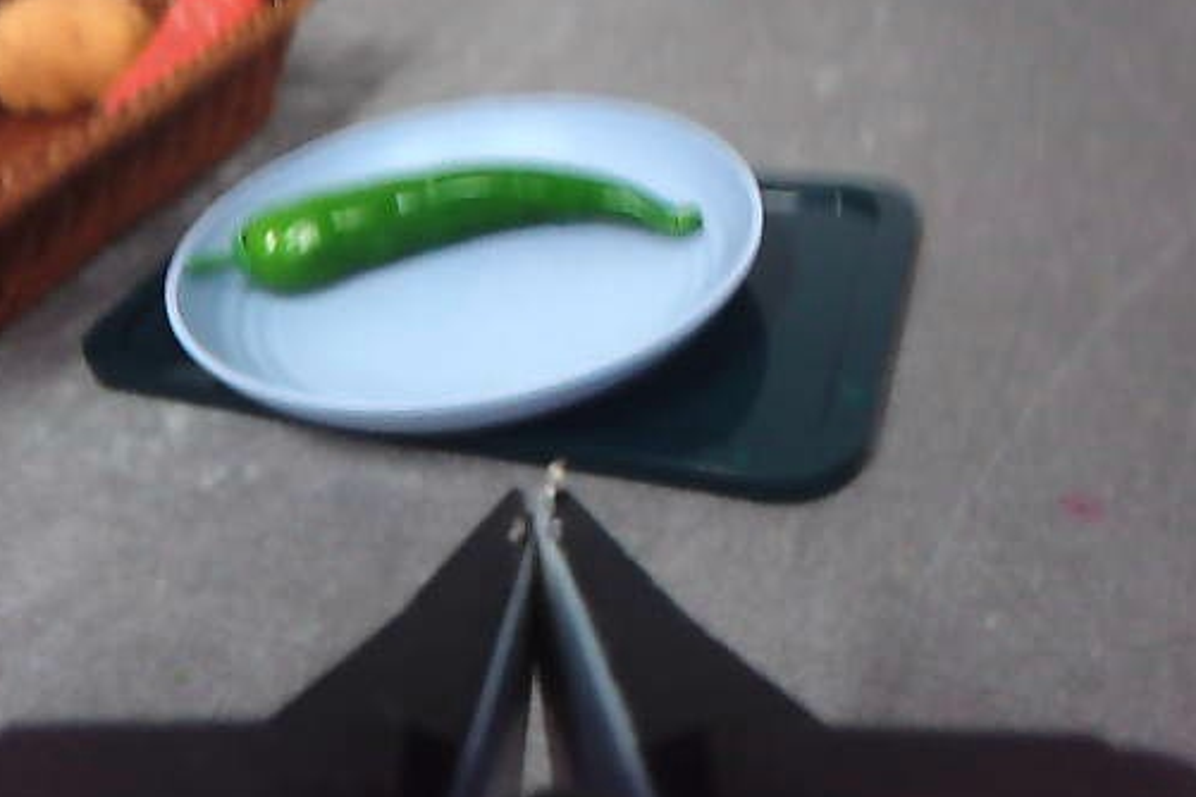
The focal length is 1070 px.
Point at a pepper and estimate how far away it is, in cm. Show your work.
Pixel: (297, 246)
Opposite edges: (198, 256), (642, 190)
Apparent size = √((642 − 198)² + (256 − 190)²) = 449 px
Actual size ≈ 15.7 cm
Distance = focal length × actual size ÷ apparent size = 1070 × 15.7 ÷ 449 = 37.4 cm
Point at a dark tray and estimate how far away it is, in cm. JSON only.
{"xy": [765, 409], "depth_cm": 30.9}
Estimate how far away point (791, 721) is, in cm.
8.0
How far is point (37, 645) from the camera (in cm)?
27.6
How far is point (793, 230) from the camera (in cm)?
38.4
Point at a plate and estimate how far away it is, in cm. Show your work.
Pixel: (504, 325)
Opposite edges: (178, 336), (757, 191)
Apparent size = √((757 − 178)² + (336 − 191)²) = 597 px
Actual size ≈ 18.7 cm
Distance = focal length × actual size ÷ apparent size = 1070 × 18.7 ÷ 597 = 33.5 cm
